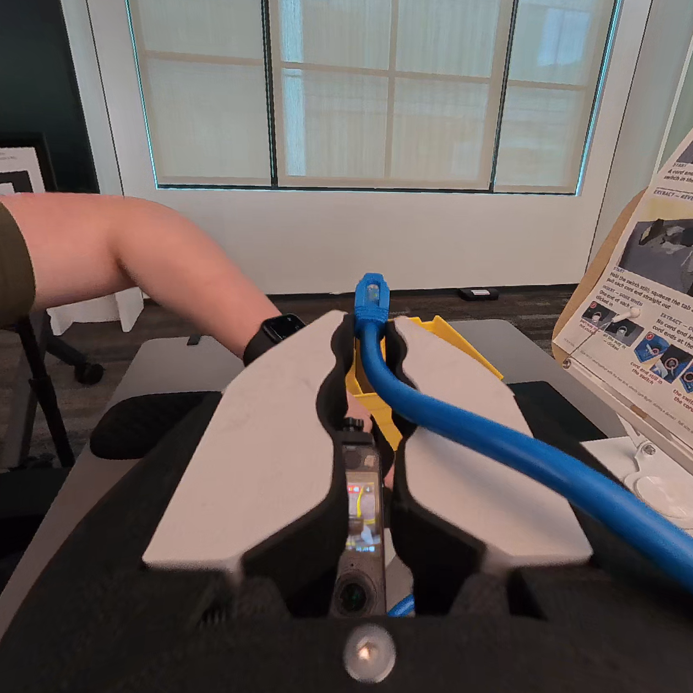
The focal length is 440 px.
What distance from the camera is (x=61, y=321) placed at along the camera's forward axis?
268.8 centimetres

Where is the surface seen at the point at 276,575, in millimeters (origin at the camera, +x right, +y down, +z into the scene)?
(-10, 35, 68)

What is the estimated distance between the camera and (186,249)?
17.62 inches

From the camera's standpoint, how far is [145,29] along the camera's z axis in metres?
2.504

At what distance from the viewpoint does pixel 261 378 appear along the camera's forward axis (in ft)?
0.336

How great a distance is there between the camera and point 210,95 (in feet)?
8.778

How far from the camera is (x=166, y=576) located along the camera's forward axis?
6.4cm

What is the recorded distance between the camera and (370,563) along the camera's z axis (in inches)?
10.36

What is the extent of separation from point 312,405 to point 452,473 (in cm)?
3.2

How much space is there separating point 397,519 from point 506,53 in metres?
3.522

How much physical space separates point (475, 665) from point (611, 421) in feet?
2.316

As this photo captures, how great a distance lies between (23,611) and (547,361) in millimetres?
853

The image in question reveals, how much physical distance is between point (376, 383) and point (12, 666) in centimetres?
7.2

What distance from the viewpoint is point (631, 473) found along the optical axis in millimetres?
527

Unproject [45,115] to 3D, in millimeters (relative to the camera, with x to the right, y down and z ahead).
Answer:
(-833, -646, 1308)

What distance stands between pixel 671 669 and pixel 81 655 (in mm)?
70

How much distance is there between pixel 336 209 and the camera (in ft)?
9.790

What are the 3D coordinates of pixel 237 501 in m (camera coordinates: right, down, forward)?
(-0.017, 0.025, 0.074)
